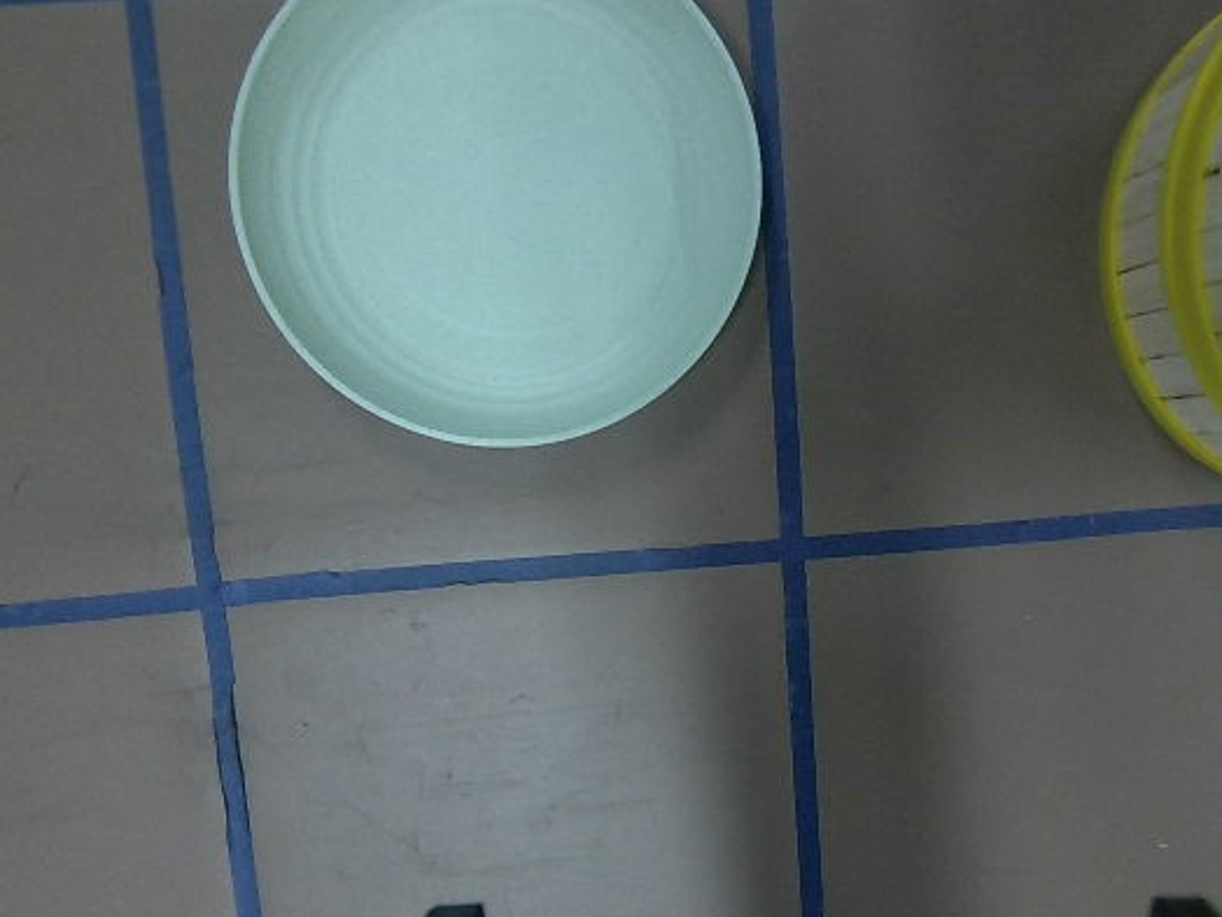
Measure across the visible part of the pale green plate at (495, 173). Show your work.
True size ≈ 19.9 cm
Edges: (234, 210), (759, 210)
Size in the image = 759 − 234 = 525 px
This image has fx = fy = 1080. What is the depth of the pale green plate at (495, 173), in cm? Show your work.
Distance = focal length × true size ÷ size in the image = 1080 × 19.9 ÷ 525 = 40.9 cm
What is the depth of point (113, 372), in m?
0.43
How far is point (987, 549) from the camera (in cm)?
46.4
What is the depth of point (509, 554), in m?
0.45
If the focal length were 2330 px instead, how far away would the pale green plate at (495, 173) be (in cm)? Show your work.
Distance = focal length × true size ÷ size in the image = 2330 × 19.9 ÷ 525 = 88.3 cm
